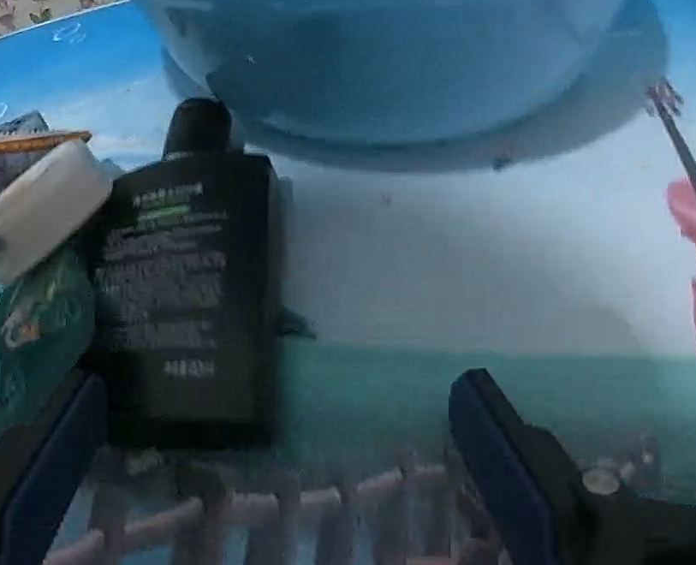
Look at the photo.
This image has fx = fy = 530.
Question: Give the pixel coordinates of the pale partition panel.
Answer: no pale partition panel visible

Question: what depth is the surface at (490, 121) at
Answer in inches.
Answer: 6.4

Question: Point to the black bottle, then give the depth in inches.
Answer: (191, 280), 5.2 in

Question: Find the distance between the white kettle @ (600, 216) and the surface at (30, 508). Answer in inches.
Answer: white kettle not visible

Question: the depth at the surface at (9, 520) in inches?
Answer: 2.5

